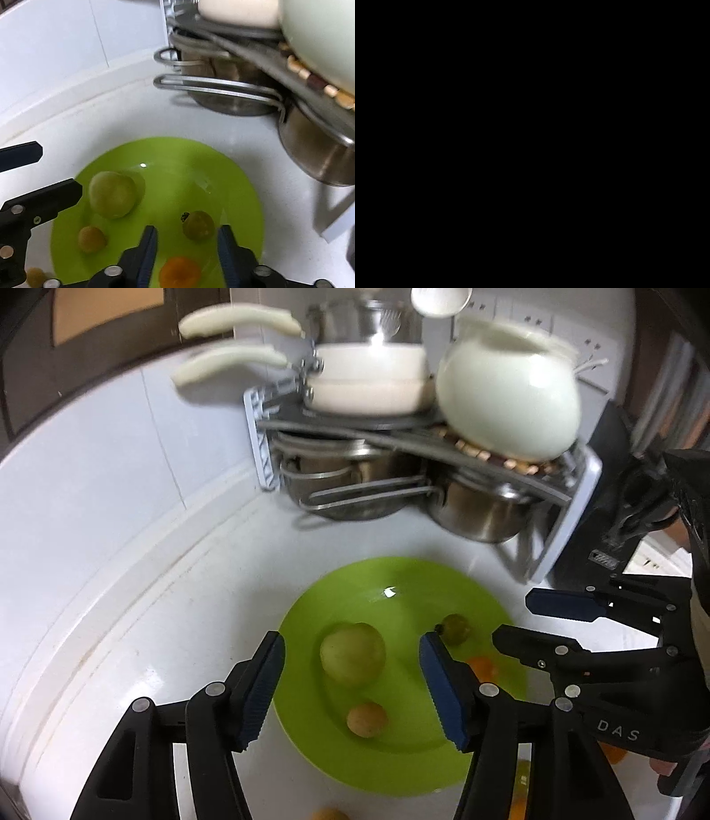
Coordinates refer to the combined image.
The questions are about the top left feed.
the depth at pixel [79, 68]? Roughly is fine. Spell it out.
Thirty-seven centimetres
The green plate near [239, 178] closer than 50 centimetres to the lens? Yes or no?
Yes
What's the range from the camera to pixel [49, 230]? Roughly is fine. Spell it out.
Twenty-one centimetres
Find the difference in distance from the camera, pixel [120, 10] versus pixel [199, 254]. Roughly is fine. Spell it out.
Fifteen centimetres
What's the distance to pixel [178, 127] from the camera position? Roughly is fine. Spell it out.
Thirty-one centimetres
At what distance from the camera does pixel [312, 144] appear? Roughly is fine. Spell it out.
Twenty centimetres
